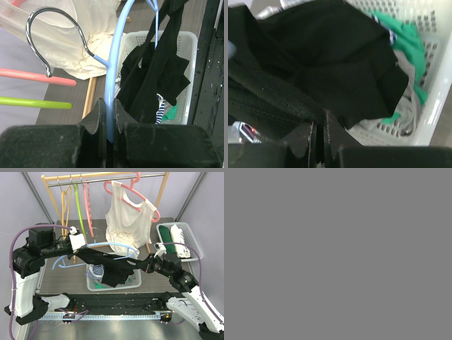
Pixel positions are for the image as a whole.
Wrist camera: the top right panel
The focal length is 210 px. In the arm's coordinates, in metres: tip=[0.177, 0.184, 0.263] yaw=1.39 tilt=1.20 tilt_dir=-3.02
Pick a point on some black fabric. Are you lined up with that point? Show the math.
Black fabric: at (314, 58)
Going straight down, the gripper lands at: (321, 113)
Offset right in the image ≈ -0.071 m
Offset up in the image ≈ 0.083 m
Image right, in the arm's axes = (cos(yaw), sin(yaw)) = (cos(1.39), sin(1.39)) = (0.180, 0.984)
Image up, in the arm's axes = (-sin(yaw), cos(yaw)) = (-0.984, 0.180)
Move = offset right × image right + offset up × image up = -0.071 × (0.180, 0.984) + 0.083 × (-0.984, 0.180) = (-0.094, -0.055) m
Goal = tip + move = (0.177, 0.184) + (-0.094, -0.055) = (0.083, 0.129) m
Length of the move = √((-0.094)² + (-0.055)²) = 0.109 m
Lined up (within 0.02 m)? 0.109 ≥ 0.02, so no
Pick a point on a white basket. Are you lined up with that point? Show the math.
White basket: at (450, 58)
Going straight down, the gripper lands at: (321, 113)
Offset right in the image ≈ 0.073 m
Offset up in the image ≈ 0.071 m
Image right, in the arm's axes = (cos(yaw), sin(yaw)) = (cos(1.39), sin(1.39)) = (0.180, 0.984)
Image up, in the arm's axes = (-sin(yaw), cos(yaw)) = (-0.984, 0.180)
Move = offset right × image right + offset up × image up = 0.073 × (0.180, 0.984) + 0.071 × (-0.984, 0.180) = (-0.057, 0.085) m
Goal = tip + move = (0.177, 0.184) + (-0.057, 0.085) = (0.120, 0.269) m
Length of the move = √((-0.057)² + 0.085²) = 0.102 m
Lined up (within 0.02 m)? 0.102 ≥ 0.02, so no
